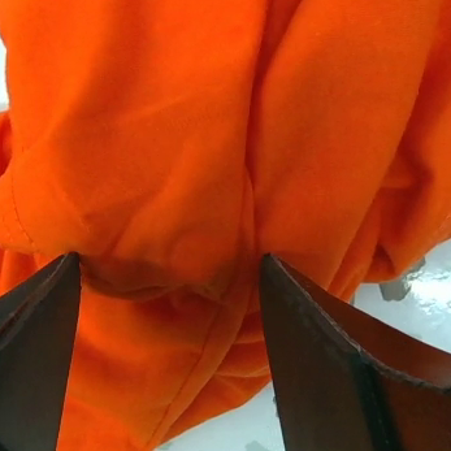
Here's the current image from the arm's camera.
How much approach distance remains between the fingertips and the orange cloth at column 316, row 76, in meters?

0.030

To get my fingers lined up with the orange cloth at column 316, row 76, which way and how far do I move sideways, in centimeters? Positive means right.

3.9

